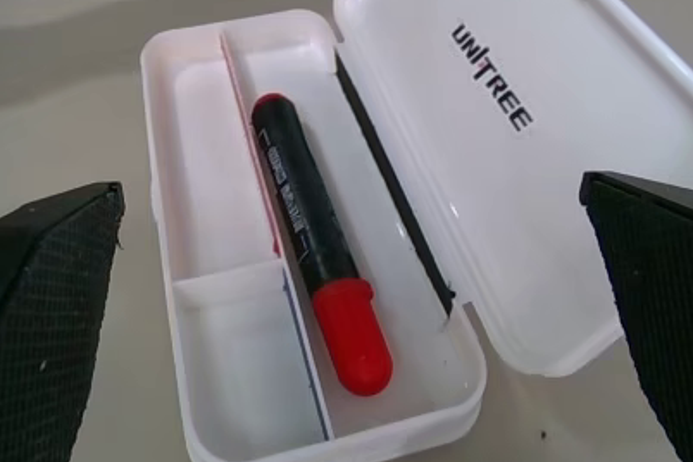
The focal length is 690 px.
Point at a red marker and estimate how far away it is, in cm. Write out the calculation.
Location: (338, 290)
Endpoints: (293, 254), (344, 236)
Span in the image = sqrt((344 - 293)**2 + (254 - 236)**2) = 54 px
True span ~ 1.8 cm
Depth = focal length * true span / span in the image = 690 * 1.8 / 54 = 23.0 cm
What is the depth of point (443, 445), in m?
0.195
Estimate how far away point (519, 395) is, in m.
0.204
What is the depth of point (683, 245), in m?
0.078
